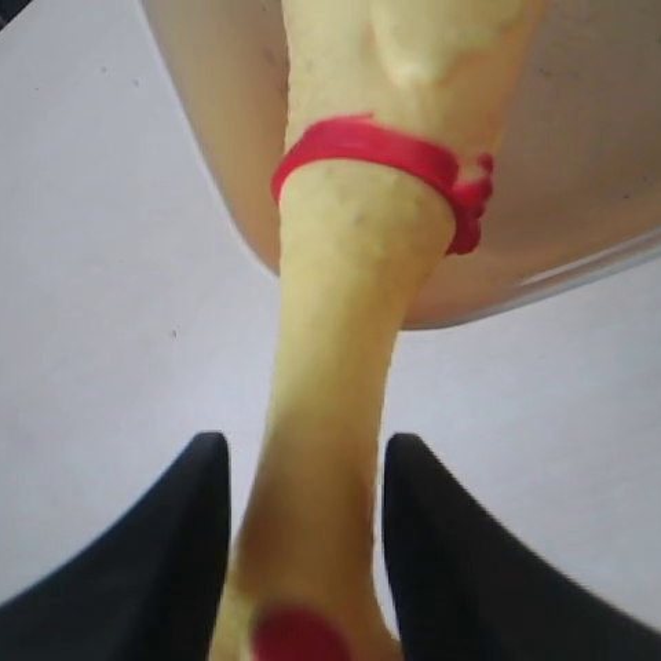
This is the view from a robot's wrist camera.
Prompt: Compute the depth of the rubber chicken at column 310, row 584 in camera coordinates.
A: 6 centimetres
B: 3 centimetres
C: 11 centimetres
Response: C

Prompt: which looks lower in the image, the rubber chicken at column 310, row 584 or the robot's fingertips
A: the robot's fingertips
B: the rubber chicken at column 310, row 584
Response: B

